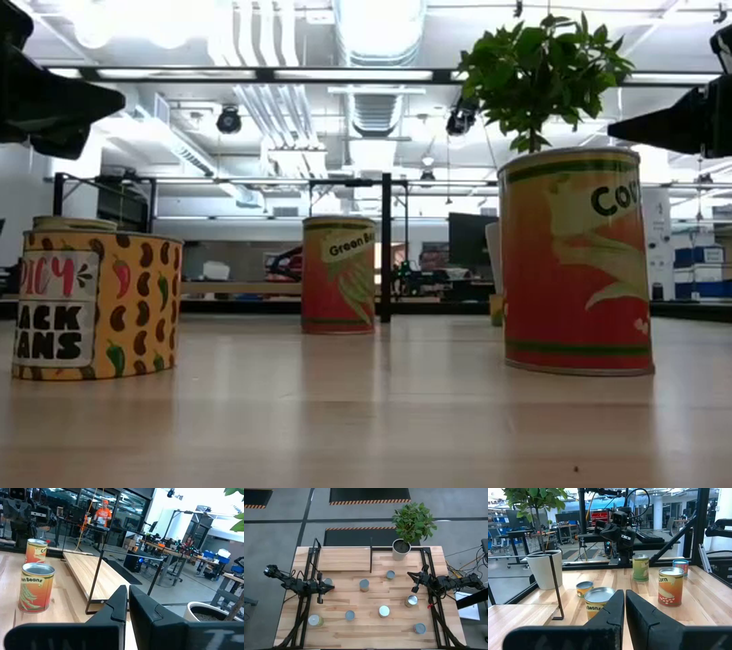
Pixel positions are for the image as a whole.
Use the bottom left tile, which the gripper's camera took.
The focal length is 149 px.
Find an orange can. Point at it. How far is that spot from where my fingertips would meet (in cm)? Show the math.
Where the fingertips would meet: pixel (131, 593), depth: about 10.9 cm
Orange can: pixel (36, 587), depth: about 31.0 cm
Forward = object depth - fingertip depth = 31.0 - 10.9 = 20.1 cm
Right of the fingertips: about -18.0 cm
Down from the fingertips: about 2.1 cm
Total distance = sqrt(forward^2 + right^2 + down^2) = sqrt(20.1^2 + (-18.0)^2 + 2.1^2) = 27.1 cm
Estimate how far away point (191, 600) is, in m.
2.96
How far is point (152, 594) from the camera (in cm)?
270.3
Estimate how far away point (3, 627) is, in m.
0.27
